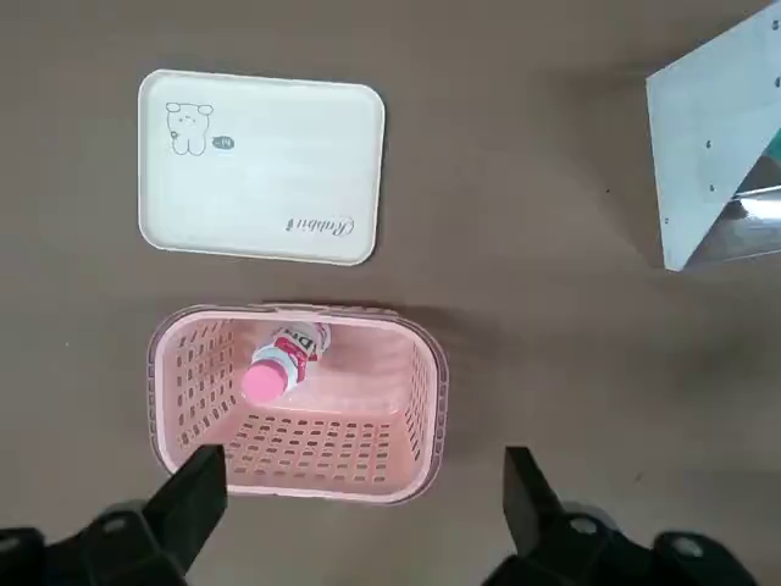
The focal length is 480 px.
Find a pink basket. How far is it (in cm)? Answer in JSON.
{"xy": [356, 434], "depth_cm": 61.7}
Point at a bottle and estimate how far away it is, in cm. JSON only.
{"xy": [277, 369], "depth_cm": 44.0}
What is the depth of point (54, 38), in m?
0.58
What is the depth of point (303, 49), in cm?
57.7
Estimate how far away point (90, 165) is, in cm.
60.7
